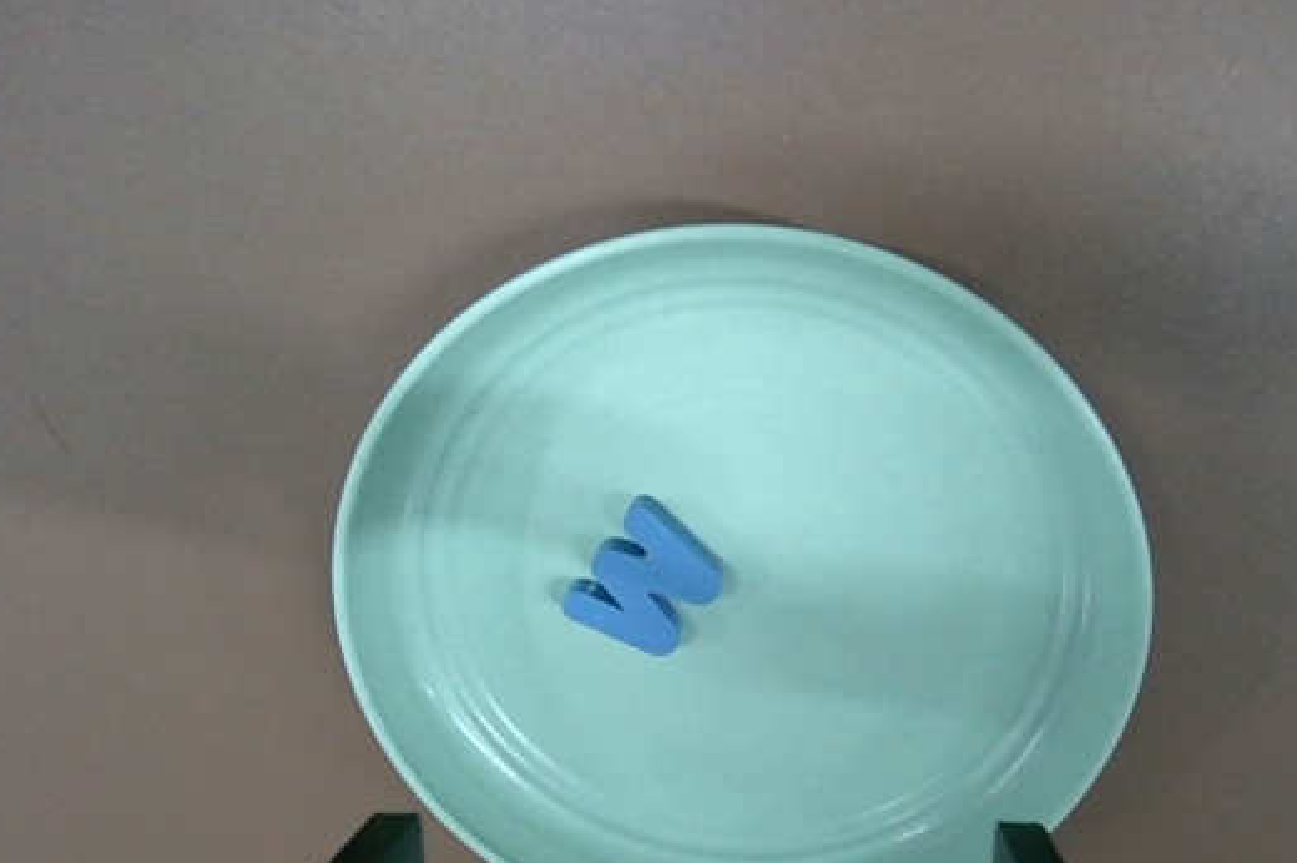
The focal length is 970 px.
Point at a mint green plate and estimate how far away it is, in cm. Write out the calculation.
Pixel: (1013, 472)
Endpoints: (335, 586), (1151, 586)
Size in the image = 1151 - 335 = 816 px
Real size ≈ 19.6 cm
Distance = focal length × real size / size in the image = 970 × 19.6 / 816 = 23.3 cm
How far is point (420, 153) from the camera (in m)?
0.222
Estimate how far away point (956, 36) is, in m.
0.209
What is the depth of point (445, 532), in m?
0.249
